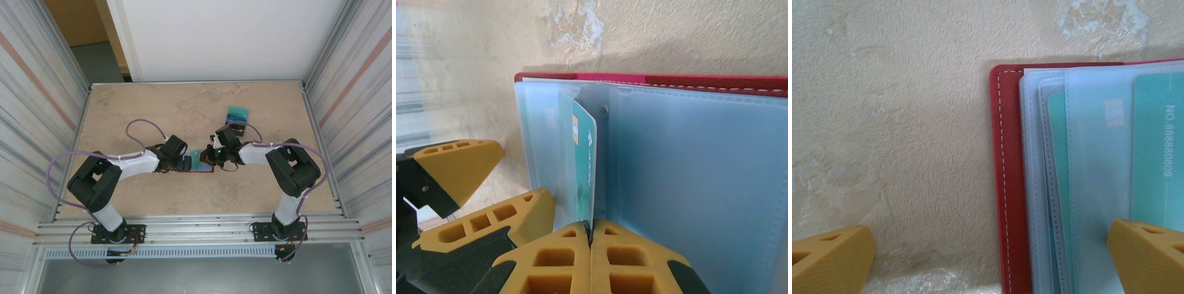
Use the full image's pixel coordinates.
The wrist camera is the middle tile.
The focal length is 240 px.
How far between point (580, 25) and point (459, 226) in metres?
0.107

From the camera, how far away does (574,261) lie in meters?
0.063

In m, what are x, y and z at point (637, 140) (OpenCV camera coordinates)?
(0.019, -0.002, 0.096)

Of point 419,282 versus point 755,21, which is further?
point 419,282

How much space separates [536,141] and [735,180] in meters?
0.107

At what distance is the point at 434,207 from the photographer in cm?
19.5

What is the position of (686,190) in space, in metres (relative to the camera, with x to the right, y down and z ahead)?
(0.034, 0.016, 0.085)

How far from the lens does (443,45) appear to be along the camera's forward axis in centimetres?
28.6

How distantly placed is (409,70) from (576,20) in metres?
0.584

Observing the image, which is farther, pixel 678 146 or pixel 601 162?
pixel 601 162

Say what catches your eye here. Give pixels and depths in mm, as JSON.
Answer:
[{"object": "teal card", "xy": [584, 159], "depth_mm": 99}]

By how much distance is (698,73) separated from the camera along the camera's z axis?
76mm

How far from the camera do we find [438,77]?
34.3 centimetres

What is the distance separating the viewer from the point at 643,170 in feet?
0.321

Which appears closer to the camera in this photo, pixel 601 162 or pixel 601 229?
pixel 601 229

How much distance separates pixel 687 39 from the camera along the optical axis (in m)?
0.076

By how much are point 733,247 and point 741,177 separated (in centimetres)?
2.5

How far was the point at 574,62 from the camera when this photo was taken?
0.118 m
